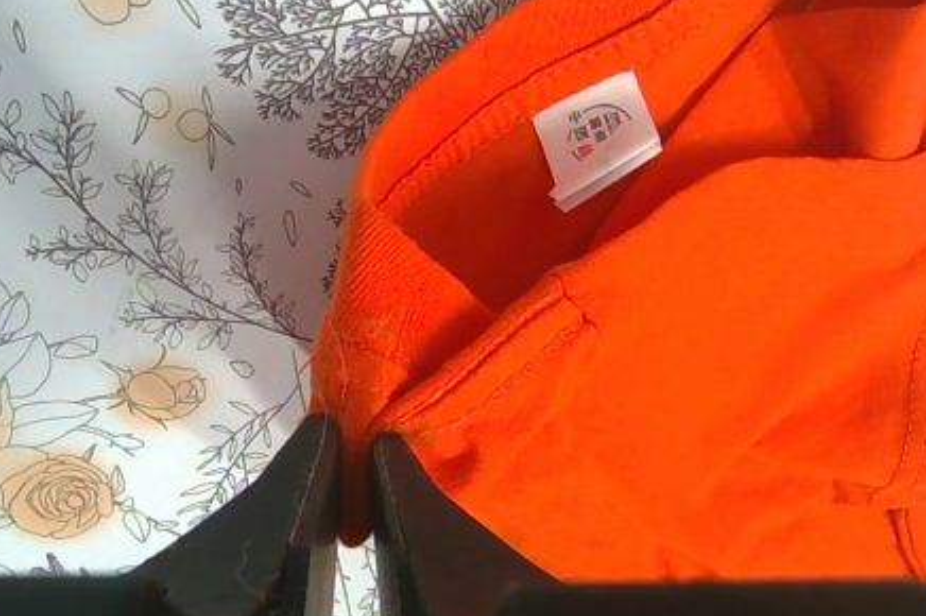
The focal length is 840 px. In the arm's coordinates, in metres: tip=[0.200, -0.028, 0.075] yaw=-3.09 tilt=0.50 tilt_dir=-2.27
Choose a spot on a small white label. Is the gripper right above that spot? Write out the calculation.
Small white label: pixel (597, 137)
Where the gripper would land: (349, 437)
Gap right in the image ≈ 0.079 m
Gap up in the image ≈ 0.033 m
Image right, in the arm's axes = (cos(yaw), sin(yaw)) = (cos(-3.09), sin(-3.09)) = (-0.999, -0.052)
Image up, in the arm's axes = (-sin(yaw), cos(yaw)) = (0.052, -0.999)
Move = gap right × image right + gap up × image up = 0.079 × (-0.999, -0.052) + 0.033 × (0.052, -0.999) = (-0.077, -0.037) m
Goal = tip + move = (0.200, -0.028) + (-0.077, -0.037) = (0.123, -0.065) m
Distance to move = √((-0.077)² + (-0.037)²) = 0.085 m
Lined up (within 0.02 m)? 0.085 ≥ 0.02, so no
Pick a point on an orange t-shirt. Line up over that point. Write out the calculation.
Orange t-shirt: pixel (767, 362)
Where the gripper would land: (349, 437)
Gap right in the image ≈ 0.153 m
Gap up in the image ≈ -0.043 m (as if seen from straight overhead; perspective puts the point's pixel above the landing spot)
Image right, in the arm's axes = (cos(yaw), sin(yaw)) = (cos(-3.09), sin(-3.09)) = (-0.999, -0.052)
Image up, in the arm's axes = (-sin(yaw), cos(yaw)) = (0.052, -0.999)
Move = gap right × image right + gap up × image up = 0.153 × (-0.999, -0.052) + (-0.043) × (0.052, -0.999) = (-0.155, 0.035) m
Goal = tip + move = (0.200, -0.028) + (-0.155, 0.035) = (0.045, 0.007) m
Distance to move = √((-0.155)² + 0.035²) = 0.159 m
Already lined up (within 0.02 m)? 0.159 ≥ 0.02, so no
